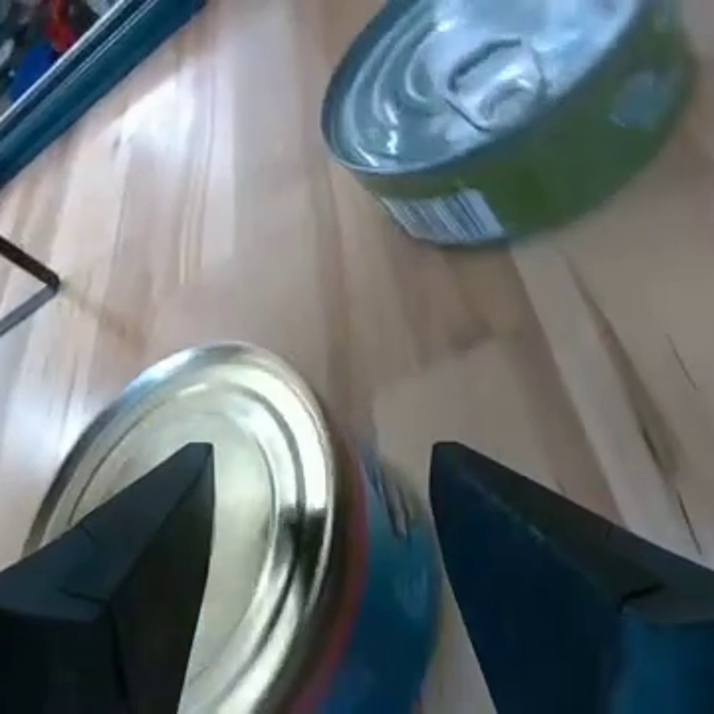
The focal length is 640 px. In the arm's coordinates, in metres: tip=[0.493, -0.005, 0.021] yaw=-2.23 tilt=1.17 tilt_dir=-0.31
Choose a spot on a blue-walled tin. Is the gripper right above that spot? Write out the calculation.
Blue-walled tin: at (229, 520)
Spot straight below the gripper: (331, 474)
Error right in the picture ≈ -0.018 m
Error up in the picture ≈ -0.005 m
Picture right, in the arm's axes = (cos(yaw), sin(yaw)) = (cos(-2.23), sin(-2.23)) = (-0.612, -0.790)
Picture up, in the arm's axes = (-sin(yaw), cos(yaw)) = (0.790, -0.612)
Move = error right × picture right + error up × picture up = -0.018 × (-0.612, -0.790) + (-0.005) × (0.790, -0.612) = (0.007, 0.017) m
New position = tip + move = (0.493, -0.005) + (0.007, 0.017) = (0.500, 0.012) m
Distance to move = √(0.007² + 0.017²) = 0.018 m
Lined up (within 0.02 m)? 0.018 < 0.02, so yes
